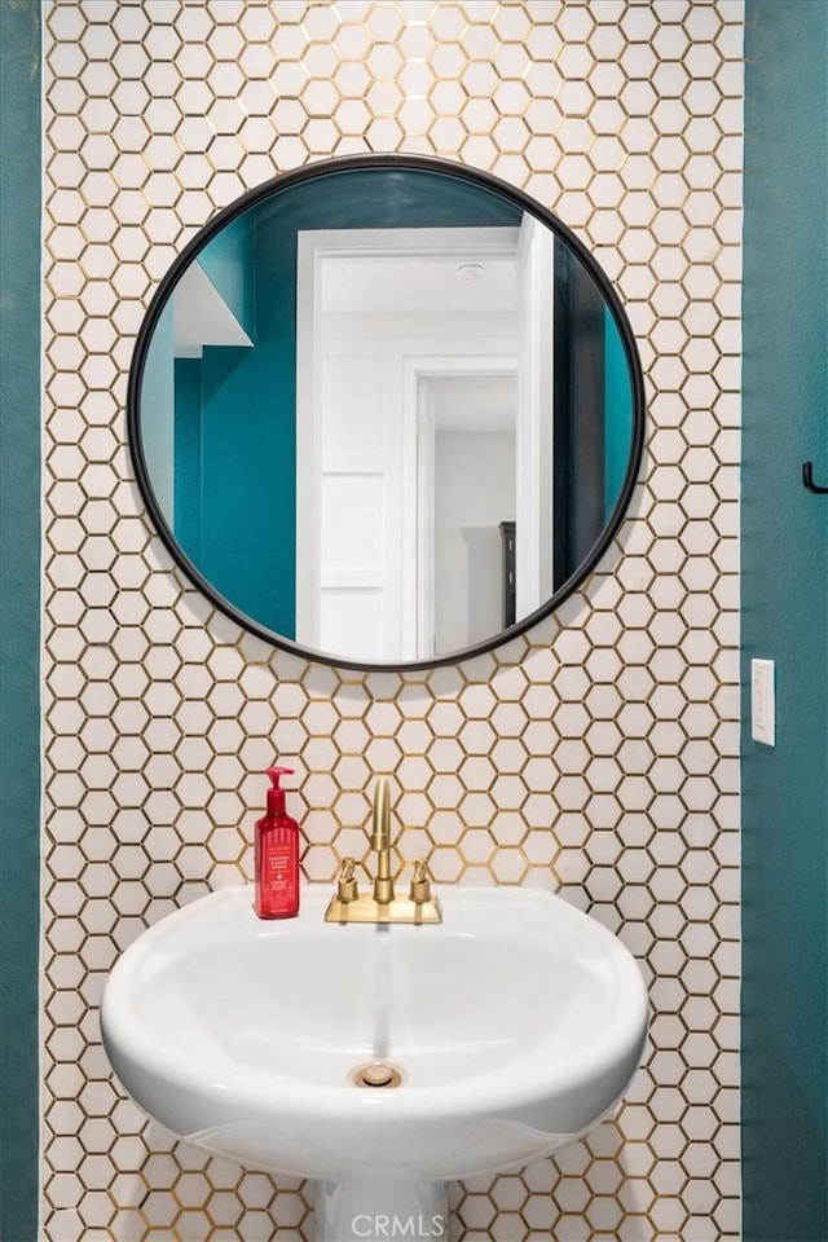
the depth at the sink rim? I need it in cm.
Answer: 137
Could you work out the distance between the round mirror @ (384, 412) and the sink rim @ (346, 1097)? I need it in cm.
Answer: 93
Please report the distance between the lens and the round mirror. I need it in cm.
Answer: 186
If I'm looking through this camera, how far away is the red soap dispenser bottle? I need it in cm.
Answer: 178
